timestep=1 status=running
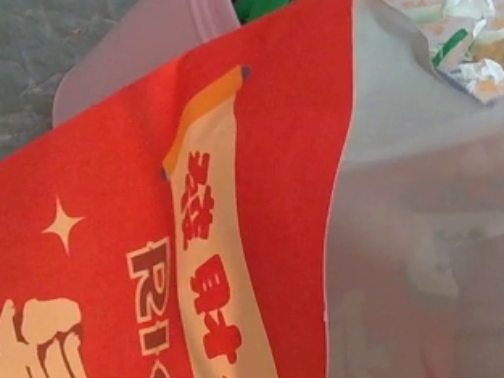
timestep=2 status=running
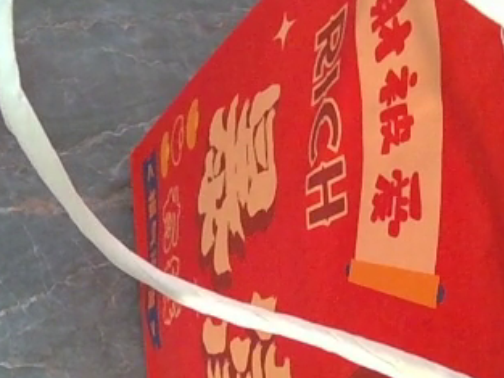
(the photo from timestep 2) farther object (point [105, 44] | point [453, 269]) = point [105, 44]
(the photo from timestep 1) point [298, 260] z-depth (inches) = 4
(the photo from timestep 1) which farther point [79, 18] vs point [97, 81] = point [79, 18]
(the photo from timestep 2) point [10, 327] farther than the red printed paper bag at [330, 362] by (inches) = 7
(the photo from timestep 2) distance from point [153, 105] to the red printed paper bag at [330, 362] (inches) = 11
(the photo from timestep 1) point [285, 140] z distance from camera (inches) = 4
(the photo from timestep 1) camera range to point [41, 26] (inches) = 15
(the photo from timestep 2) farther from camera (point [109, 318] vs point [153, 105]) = point [153, 105]
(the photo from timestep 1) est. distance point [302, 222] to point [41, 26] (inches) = 13
